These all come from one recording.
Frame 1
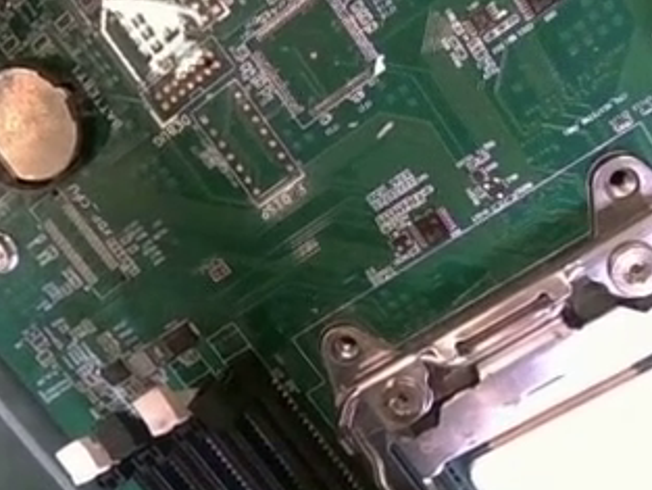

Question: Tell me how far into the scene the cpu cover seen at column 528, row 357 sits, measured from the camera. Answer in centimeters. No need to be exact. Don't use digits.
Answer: fourteen centimetres

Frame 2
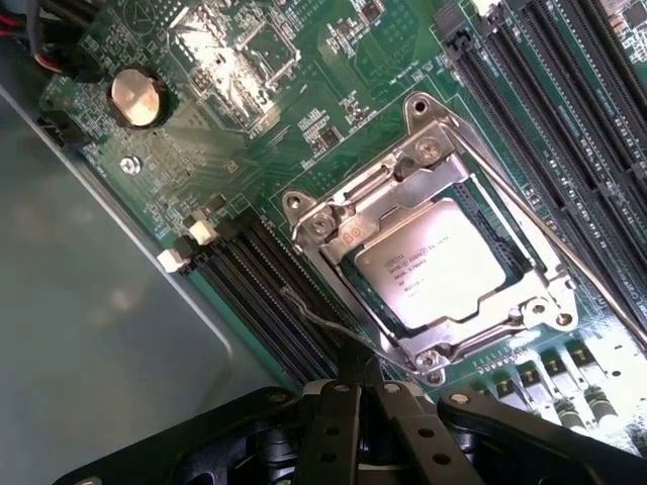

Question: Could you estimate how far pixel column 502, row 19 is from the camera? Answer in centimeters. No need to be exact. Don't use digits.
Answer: eleven centimetres

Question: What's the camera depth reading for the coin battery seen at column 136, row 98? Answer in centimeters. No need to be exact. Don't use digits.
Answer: fourteen centimetres

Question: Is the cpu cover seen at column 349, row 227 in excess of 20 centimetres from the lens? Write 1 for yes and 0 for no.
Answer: 0

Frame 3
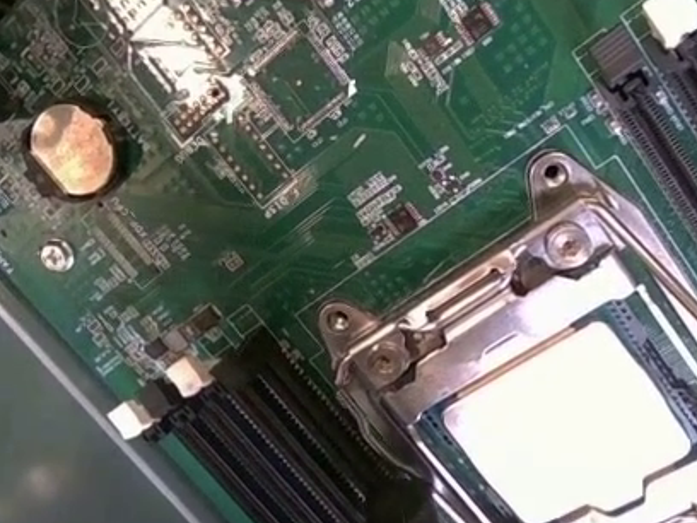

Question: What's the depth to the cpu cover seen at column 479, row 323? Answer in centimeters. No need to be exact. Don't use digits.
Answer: fourteen centimetres

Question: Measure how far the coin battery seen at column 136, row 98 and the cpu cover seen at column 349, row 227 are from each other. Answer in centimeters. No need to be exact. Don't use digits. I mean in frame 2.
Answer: nine centimetres

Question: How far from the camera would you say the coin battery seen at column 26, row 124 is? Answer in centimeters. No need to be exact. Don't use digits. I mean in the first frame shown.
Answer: fourteen centimetres

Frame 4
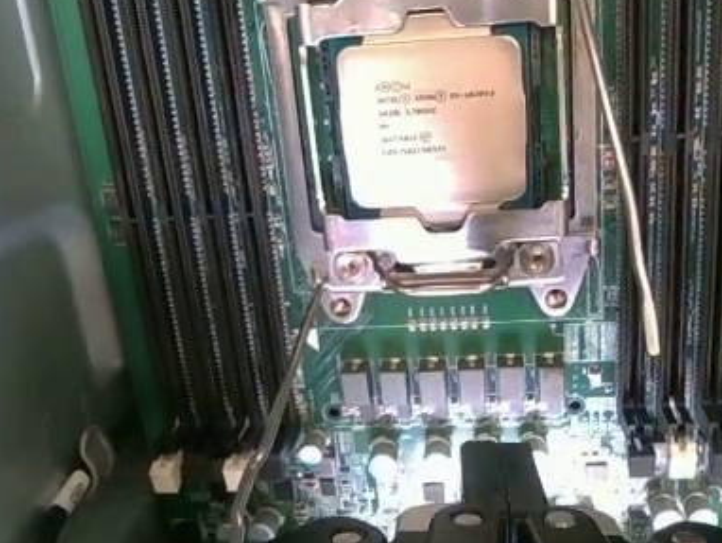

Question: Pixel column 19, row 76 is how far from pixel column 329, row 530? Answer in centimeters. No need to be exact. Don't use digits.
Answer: thirteen centimetres

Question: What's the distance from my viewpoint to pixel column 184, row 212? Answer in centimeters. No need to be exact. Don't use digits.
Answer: nineteen centimetres

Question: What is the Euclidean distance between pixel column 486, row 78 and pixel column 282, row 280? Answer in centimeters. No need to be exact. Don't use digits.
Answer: seven centimetres

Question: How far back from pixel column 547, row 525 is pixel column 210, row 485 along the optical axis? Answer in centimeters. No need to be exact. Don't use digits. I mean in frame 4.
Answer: twelve centimetres

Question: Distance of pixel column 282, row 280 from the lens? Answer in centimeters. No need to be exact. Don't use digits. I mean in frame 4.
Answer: twenty centimetres

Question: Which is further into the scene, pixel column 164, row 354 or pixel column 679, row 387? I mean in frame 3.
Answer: pixel column 164, row 354

